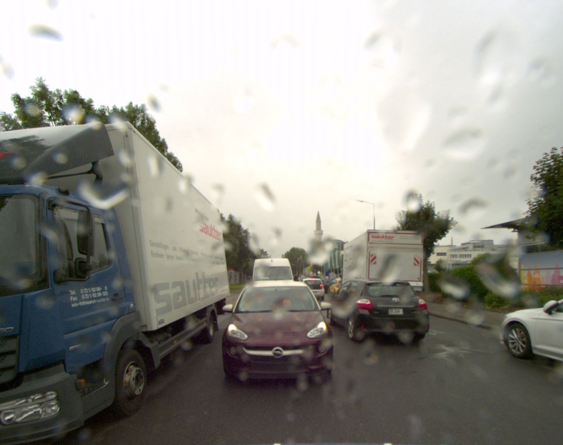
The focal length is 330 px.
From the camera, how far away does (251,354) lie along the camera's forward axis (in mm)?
4222

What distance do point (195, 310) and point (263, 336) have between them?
208 cm

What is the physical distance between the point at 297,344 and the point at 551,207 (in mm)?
13142

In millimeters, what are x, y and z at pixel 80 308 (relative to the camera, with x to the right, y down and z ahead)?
(-1929, 822, 3028)

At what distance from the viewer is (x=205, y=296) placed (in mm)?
7104

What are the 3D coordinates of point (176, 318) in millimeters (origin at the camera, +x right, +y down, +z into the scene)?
(-1663, 1531, 5009)

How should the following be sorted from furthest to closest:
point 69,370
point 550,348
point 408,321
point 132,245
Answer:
point 408,321, point 550,348, point 132,245, point 69,370

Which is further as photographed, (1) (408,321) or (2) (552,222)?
(2) (552,222)

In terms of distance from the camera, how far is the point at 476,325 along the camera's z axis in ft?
35.0

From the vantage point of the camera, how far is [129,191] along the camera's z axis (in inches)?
168

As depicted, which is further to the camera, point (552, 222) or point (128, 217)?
point (552, 222)

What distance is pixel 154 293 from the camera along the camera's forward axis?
4381mm

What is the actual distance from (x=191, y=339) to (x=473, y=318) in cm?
1109

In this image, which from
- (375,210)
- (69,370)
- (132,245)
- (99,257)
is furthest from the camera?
(375,210)

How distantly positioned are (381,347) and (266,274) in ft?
31.2

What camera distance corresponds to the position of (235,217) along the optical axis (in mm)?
47777

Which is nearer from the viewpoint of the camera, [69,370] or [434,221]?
[69,370]

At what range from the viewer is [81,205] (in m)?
4.18

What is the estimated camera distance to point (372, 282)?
14654 millimetres

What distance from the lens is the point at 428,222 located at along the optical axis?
939 inches

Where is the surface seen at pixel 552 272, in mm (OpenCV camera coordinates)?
(16464, 3052, 19807)

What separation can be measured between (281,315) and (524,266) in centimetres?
2286

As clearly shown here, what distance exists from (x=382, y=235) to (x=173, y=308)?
11915 mm
